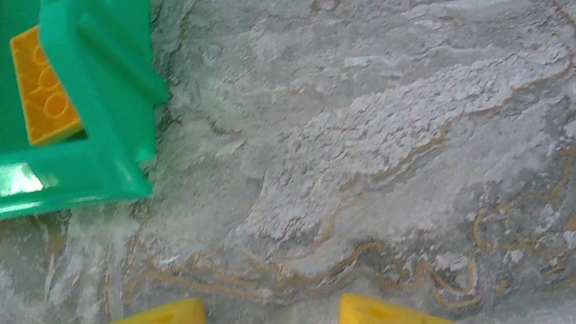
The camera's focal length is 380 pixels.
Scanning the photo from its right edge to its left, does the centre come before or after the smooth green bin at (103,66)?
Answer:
before
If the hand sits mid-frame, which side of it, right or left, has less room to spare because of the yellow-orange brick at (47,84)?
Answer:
left
